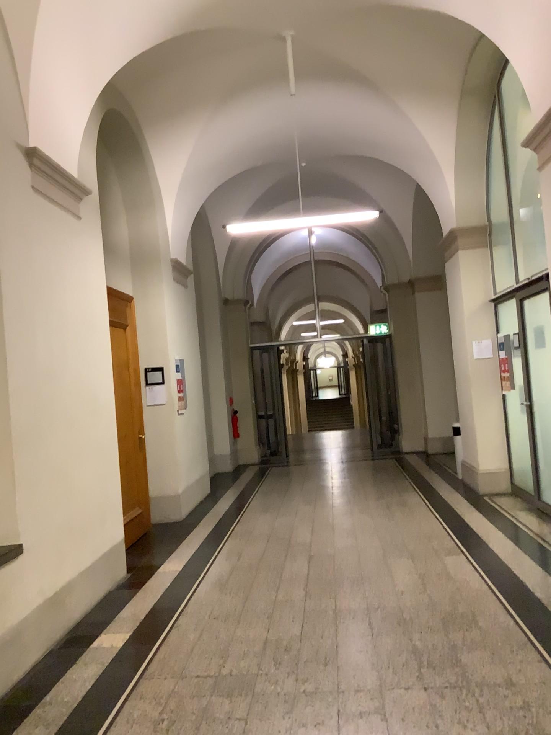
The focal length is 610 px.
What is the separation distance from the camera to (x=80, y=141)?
14.8ft

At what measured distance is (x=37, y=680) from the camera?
3.19 meters

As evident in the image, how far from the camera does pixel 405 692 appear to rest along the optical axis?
9.13 feet

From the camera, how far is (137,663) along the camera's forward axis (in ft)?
10.8

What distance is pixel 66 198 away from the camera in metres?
4.34

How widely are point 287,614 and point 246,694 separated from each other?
3.14 feet

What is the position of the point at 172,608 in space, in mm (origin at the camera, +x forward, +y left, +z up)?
(4051, 673, -1642)

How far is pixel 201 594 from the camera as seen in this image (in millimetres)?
4266

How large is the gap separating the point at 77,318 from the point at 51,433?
0.93 metres

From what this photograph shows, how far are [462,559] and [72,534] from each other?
280 centimetres

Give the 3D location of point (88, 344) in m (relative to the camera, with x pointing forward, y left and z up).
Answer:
(4.53, 1.37, 0.11)

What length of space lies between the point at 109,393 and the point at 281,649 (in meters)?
2.45

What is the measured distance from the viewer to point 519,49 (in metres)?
4.13

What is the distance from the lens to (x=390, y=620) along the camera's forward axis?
3598mm

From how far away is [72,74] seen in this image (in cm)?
430

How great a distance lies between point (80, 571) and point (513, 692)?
273 cm

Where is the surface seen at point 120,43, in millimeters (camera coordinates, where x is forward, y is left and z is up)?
(4746, 1187, 2443)
